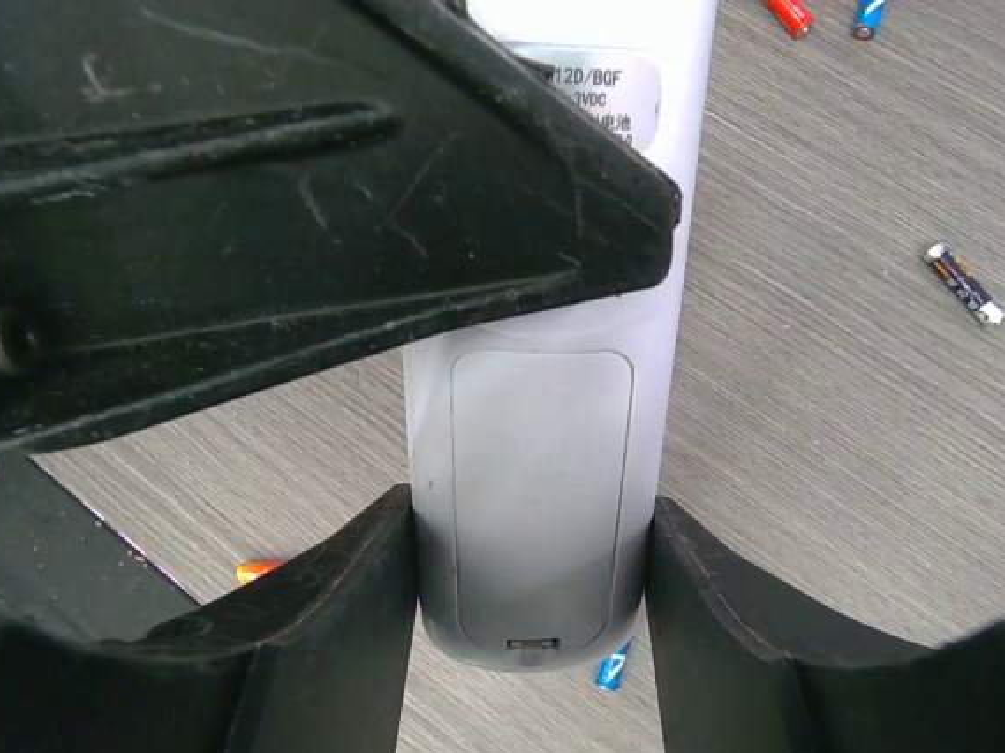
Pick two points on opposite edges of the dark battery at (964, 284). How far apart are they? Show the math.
Real size ≈ 4.3 cm
Edges: (930, 247), (1000, 322)
Size in the image = sqrt((1000 - 930)^2 + (322 - 247)^2) = 103 px
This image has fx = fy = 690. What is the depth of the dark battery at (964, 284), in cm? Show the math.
Depth = focal length * real size / size in the image = 690 * 4.3 / 103 = 28.8 cm
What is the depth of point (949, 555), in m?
0.294
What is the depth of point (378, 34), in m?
0.066
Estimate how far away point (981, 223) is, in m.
0.302
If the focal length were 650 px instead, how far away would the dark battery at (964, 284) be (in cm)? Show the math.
Depth = focal length * real size / size in the image = 650 * 4.3 / 103 = 27.1 cm
